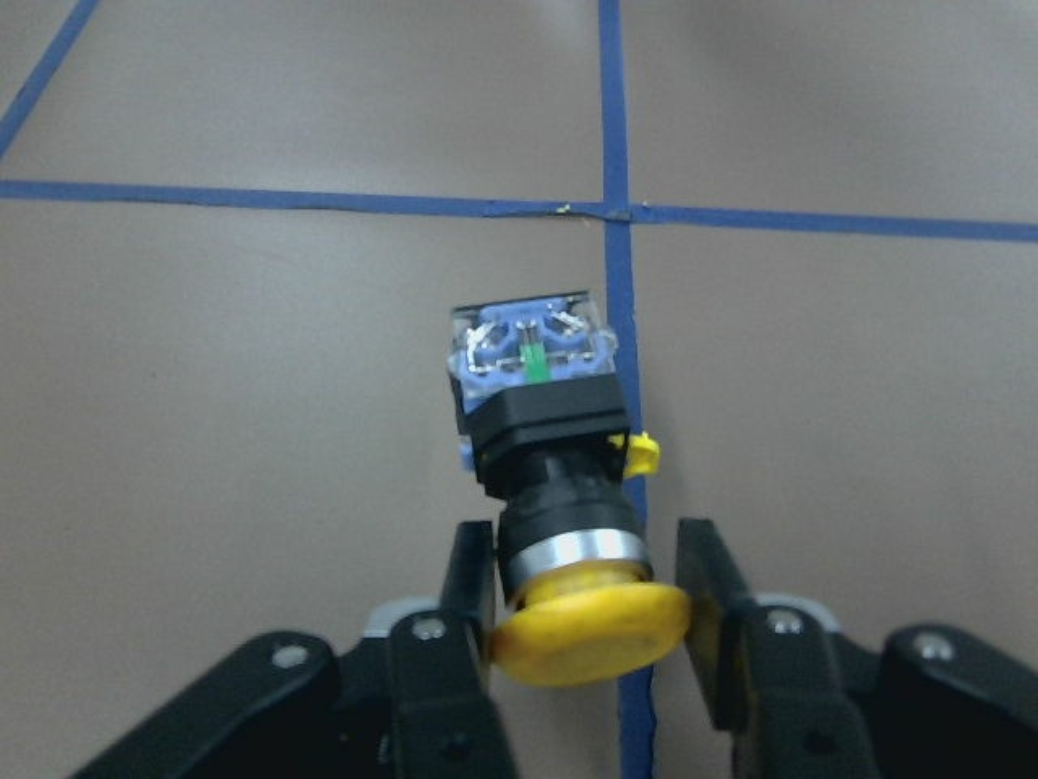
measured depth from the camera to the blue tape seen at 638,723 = 18.7 cm
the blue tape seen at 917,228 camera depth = 28.4 cm
